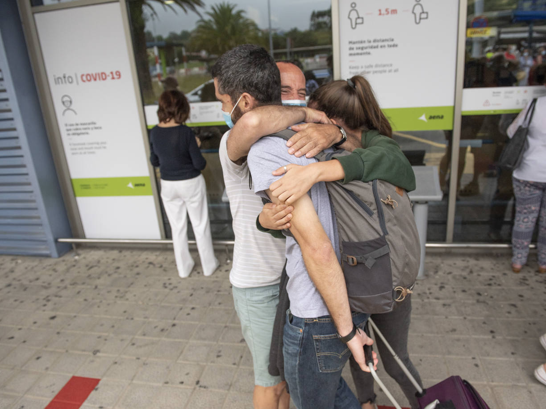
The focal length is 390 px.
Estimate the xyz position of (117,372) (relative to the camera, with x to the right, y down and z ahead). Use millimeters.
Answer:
(-1145, 1238, 2882)

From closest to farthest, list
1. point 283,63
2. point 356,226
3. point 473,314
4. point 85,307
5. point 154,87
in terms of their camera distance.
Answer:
point 356,226 < point 283,63 < point 473,314 < point 85,307 < point 154,87

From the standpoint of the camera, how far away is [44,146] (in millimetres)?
4781

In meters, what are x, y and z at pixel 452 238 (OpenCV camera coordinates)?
(2.03, 0.39, 4.36)

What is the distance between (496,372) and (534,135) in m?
2.17

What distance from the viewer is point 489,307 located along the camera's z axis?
3.28 m

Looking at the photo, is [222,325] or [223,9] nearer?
[222,325]

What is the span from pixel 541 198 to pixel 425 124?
4.19 ft

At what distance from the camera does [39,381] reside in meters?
2.85

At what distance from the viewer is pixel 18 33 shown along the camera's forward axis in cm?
445

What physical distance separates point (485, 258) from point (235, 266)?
3424 millimetres

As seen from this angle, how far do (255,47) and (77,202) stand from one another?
4420mm

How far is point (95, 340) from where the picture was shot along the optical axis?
328 cm

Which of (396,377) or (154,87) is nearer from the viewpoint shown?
(396,377)

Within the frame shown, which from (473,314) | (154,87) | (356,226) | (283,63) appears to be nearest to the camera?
(356,226)

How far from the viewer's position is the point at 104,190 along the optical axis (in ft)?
16.2

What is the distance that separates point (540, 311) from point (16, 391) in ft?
13.4

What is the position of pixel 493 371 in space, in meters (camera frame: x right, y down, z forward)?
(1.47, 1.12, 2.58)

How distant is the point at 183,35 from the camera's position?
14.2ft

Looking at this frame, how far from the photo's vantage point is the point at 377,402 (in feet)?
7.91

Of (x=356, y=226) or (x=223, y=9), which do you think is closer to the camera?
(x=356, y=226)

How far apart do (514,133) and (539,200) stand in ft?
2.27

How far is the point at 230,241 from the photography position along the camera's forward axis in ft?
14.3
